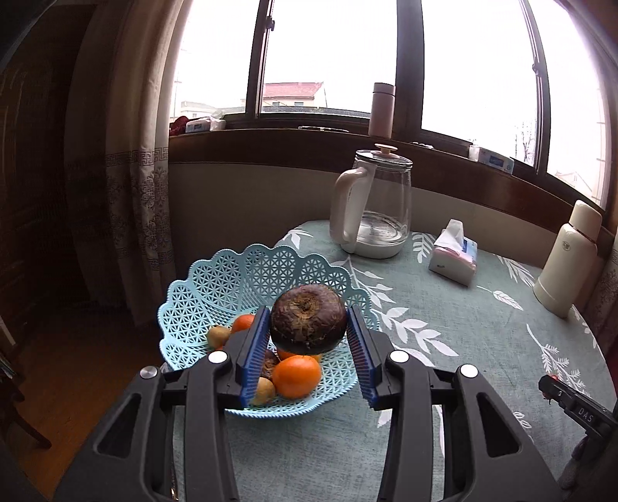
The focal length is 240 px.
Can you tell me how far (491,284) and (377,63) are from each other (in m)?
0.742

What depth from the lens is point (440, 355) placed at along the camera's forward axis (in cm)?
24.0

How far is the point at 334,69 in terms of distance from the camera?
63.3cm

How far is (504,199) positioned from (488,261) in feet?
0.730

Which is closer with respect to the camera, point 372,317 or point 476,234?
point 372,317

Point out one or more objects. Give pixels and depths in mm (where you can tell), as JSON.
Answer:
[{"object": "small brownish-green fruit", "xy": [217, 335], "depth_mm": 214}, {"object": "cream flask", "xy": [568, 263]}, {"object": "tissue pack", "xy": [454, 259], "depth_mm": 375}, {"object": "curtain", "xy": [128, 193], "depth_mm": 735}, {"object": "basket", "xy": [232, 278], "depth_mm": 288}, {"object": "dark fruit", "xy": [308, 324], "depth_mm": 109}]

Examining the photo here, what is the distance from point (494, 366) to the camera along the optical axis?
0.213 meters

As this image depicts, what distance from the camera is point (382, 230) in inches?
16.86

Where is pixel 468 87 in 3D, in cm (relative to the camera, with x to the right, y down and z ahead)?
(54.2, -55.6, 50.8)

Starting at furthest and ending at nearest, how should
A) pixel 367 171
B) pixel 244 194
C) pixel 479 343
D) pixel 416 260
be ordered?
pixel 244 194 → pixel 416 260 → pixel 367 171 → pixel 479 343

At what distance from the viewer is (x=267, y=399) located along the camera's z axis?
0.519ft

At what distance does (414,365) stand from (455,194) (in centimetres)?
63.3

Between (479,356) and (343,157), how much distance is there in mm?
559

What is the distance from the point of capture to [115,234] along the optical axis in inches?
29.75

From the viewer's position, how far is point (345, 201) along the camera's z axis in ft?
1.201

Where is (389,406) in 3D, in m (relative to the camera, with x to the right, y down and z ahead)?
(0.028, 0.051, 0.065)

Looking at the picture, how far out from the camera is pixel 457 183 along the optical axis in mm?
531

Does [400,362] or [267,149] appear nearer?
[400,362]
